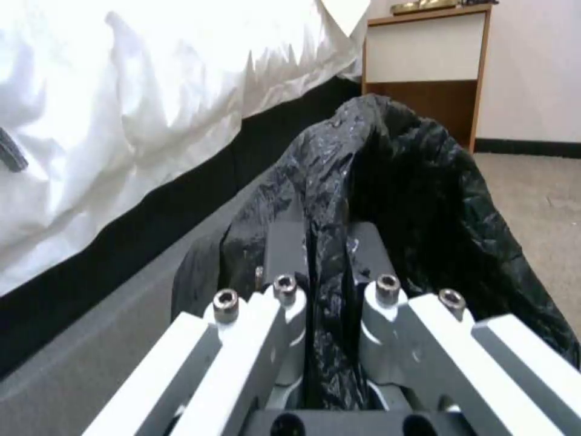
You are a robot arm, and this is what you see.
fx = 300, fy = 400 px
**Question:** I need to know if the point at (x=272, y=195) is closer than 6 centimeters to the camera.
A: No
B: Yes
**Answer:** A

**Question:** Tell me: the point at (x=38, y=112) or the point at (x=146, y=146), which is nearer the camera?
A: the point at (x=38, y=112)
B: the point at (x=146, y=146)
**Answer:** A

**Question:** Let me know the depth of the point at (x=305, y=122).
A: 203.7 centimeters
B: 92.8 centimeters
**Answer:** B

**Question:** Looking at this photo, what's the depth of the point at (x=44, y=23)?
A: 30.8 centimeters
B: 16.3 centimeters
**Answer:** A

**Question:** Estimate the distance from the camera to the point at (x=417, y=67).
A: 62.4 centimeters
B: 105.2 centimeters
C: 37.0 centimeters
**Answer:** B

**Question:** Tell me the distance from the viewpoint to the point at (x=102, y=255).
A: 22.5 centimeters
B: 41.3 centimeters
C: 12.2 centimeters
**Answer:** B

